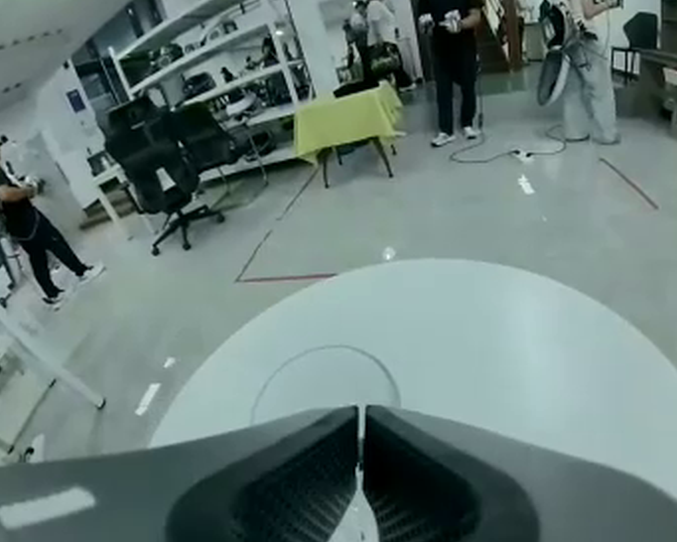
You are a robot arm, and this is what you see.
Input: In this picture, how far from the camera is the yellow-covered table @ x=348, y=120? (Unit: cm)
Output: 209.5 cm
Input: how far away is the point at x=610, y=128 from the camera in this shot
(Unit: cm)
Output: 180.8 cm
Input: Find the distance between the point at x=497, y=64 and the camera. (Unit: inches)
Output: 157.0 in
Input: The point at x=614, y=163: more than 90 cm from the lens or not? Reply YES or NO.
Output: YES
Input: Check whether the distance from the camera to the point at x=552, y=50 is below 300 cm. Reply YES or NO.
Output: YES
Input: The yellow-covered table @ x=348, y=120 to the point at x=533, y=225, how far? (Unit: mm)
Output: 1480 mm
